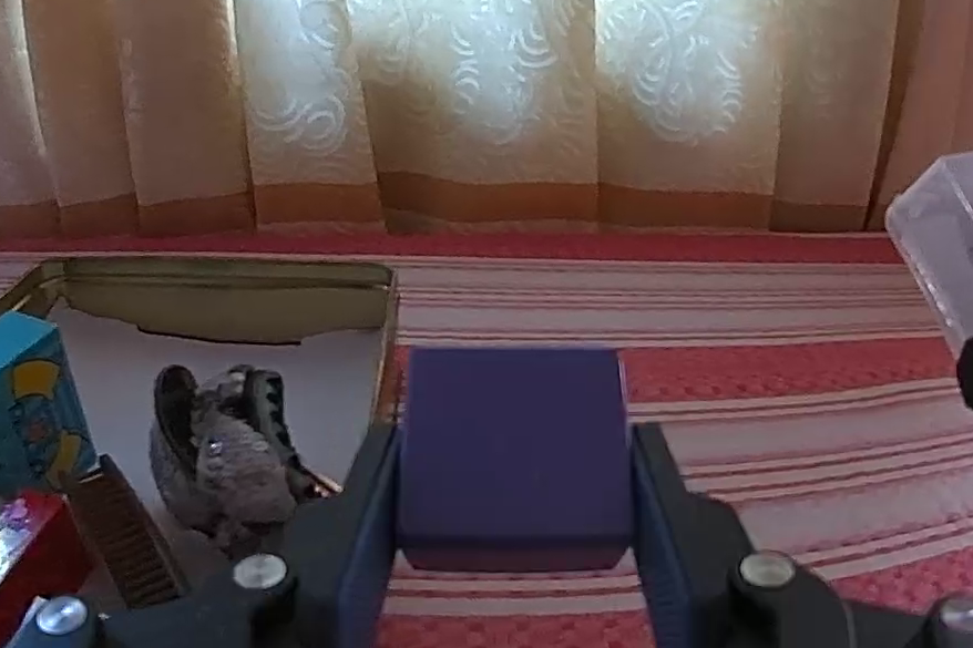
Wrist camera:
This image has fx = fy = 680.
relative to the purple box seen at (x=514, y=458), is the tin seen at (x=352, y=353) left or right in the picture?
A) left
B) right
A
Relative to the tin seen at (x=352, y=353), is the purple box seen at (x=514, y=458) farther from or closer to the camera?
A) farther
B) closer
B
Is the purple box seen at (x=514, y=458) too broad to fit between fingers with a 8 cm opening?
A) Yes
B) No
B
